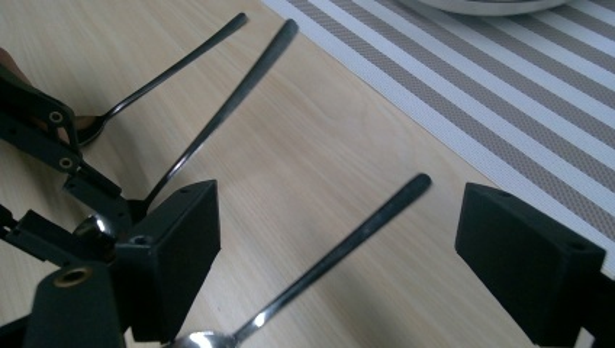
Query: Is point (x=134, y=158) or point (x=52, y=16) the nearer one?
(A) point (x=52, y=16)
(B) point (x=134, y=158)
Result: B
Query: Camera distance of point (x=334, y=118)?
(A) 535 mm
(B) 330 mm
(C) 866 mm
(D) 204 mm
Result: D
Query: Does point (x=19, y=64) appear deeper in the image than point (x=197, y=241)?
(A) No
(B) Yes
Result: B
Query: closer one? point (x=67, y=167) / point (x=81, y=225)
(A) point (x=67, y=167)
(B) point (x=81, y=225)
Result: A
